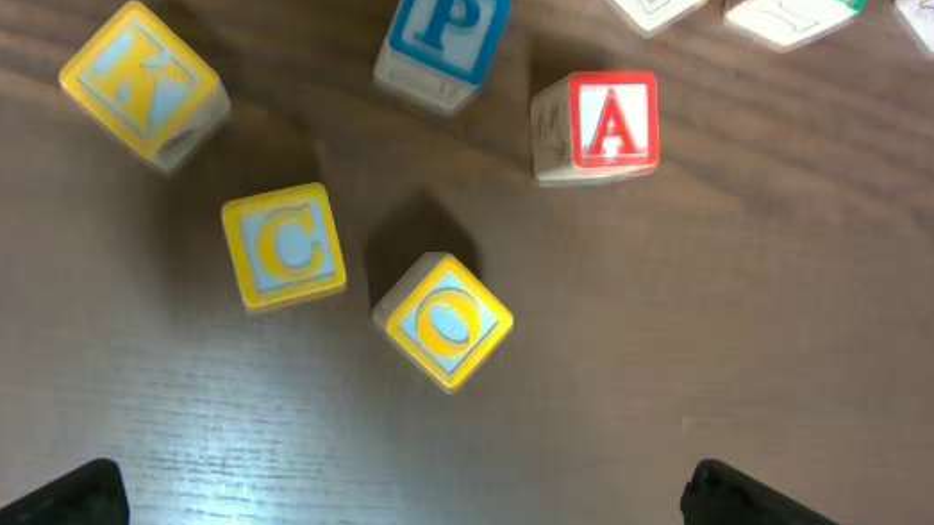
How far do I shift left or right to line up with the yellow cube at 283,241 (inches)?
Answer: 1.3 in to the left
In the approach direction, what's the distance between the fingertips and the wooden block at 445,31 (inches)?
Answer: 4.4 in
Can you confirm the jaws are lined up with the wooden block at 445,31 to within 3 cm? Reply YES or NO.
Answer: NO
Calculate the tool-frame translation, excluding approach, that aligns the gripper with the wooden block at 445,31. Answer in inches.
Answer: 0.5 in to the right, then 2.6 in up
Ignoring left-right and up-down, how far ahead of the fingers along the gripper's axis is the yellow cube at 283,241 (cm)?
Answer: 8.0 cm
